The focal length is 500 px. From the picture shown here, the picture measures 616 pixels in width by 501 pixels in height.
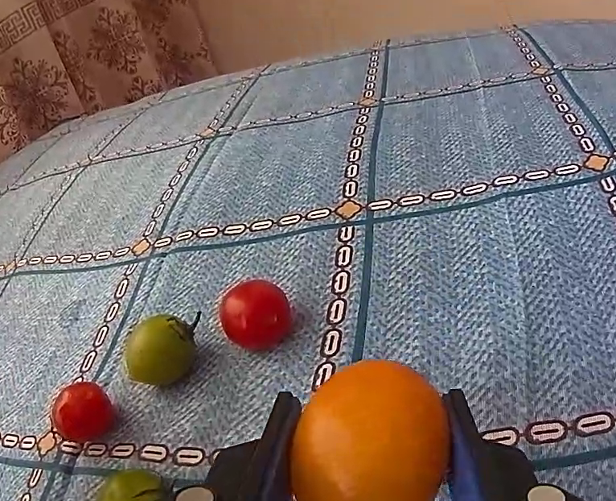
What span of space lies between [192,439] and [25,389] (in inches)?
4.66

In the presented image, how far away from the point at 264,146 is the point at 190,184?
0.055 meters

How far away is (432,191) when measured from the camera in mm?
241

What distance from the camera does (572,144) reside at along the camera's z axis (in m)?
0.230

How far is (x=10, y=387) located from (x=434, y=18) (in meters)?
1.174

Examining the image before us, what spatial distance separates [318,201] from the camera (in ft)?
0.861

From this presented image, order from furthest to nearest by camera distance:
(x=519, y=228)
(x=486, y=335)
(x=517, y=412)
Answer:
(x=519, y=228) > (x=486, y=335) > (x=517, y=412)

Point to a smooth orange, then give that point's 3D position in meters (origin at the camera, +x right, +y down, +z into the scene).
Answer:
(367, 465), at (0.011, 0.041, 0.089)

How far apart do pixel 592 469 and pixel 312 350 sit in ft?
0.369

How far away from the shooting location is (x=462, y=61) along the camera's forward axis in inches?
14.36

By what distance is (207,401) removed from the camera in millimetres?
188

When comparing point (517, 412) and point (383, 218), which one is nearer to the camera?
point (517, 412)

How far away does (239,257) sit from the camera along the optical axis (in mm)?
252

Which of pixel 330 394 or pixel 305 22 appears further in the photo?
pixel 305 22

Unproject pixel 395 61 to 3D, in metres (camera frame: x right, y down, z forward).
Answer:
(0.071, -0.163, 0.400)

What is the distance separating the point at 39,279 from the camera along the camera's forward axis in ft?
0.969

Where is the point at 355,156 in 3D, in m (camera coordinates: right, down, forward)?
(0.027, -0.054, 0.284)

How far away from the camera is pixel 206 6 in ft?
3.819
